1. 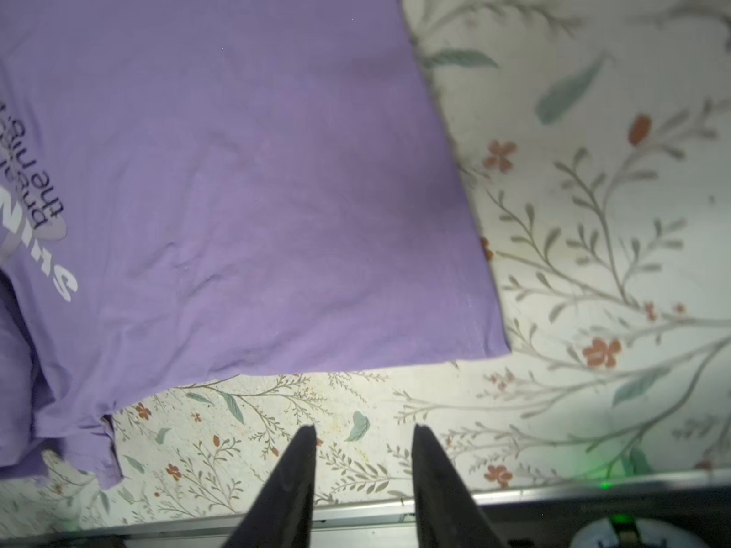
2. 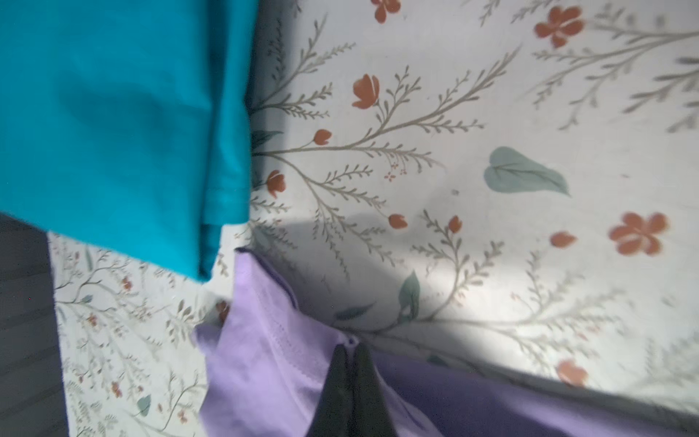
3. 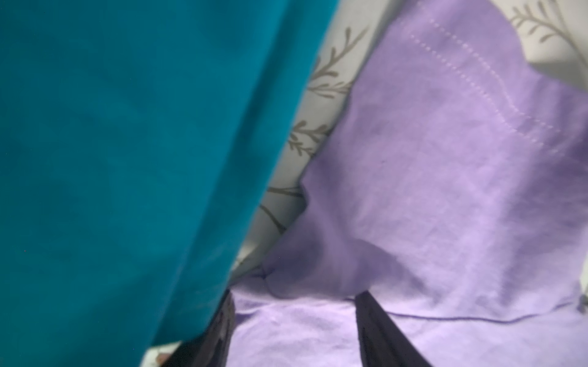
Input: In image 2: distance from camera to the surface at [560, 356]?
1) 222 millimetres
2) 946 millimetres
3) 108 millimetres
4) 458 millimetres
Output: 3)
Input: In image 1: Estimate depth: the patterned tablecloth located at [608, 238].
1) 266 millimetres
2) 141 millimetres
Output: 2)
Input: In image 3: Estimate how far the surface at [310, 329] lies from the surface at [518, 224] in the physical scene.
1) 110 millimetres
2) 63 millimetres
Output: 1)
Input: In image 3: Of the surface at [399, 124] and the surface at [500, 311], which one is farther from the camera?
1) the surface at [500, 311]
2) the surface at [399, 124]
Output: 1)
